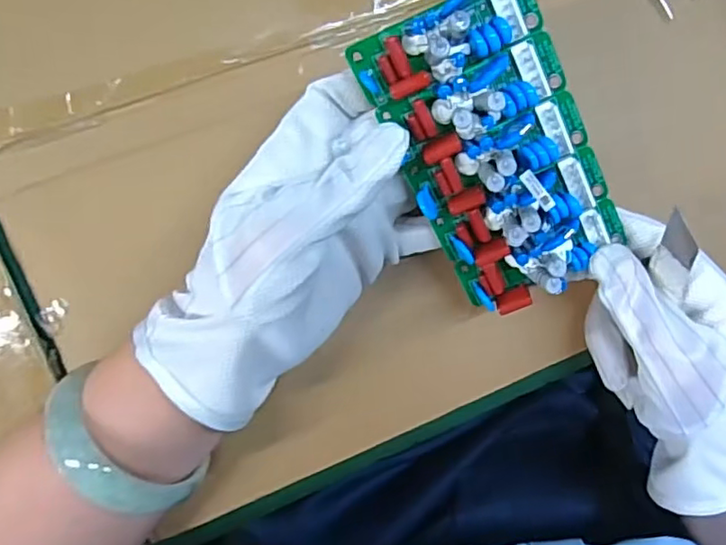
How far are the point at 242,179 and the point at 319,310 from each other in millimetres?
64

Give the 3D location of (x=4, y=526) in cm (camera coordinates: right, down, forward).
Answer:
(-13.4, 9.6, 27.2)

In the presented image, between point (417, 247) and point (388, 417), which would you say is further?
point (388, 417)

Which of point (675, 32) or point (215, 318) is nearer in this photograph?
point (215, 318)

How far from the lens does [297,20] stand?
0.301 m

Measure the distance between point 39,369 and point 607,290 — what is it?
0.262 meters

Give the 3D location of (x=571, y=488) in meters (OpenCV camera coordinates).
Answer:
(0.138, 0.141, 0.389)

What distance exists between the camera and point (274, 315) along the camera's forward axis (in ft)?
0.792

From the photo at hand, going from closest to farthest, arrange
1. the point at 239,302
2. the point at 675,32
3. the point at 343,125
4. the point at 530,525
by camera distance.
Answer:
the point at 239,302 < the point at 343,125 < the point at 675,32 < the point at 530,525

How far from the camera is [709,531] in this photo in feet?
1.008

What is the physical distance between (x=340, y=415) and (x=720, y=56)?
28.4 cm

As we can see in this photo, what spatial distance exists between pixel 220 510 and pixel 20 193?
7.00 inches

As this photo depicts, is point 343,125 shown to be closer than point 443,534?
Yes

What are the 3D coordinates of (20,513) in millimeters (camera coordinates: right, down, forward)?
(-129, 92, 273)

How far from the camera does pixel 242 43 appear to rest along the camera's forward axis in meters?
0.304

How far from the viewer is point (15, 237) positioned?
316 millimetres

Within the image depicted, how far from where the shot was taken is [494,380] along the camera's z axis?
31.9cm

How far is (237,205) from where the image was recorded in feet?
0.780

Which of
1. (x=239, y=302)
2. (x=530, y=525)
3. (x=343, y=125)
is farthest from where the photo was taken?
(x=530, y=525)

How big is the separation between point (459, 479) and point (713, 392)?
0.638 feet

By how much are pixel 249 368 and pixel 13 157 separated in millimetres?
160

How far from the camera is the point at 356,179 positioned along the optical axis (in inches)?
9.13

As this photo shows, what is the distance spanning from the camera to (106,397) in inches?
10.24
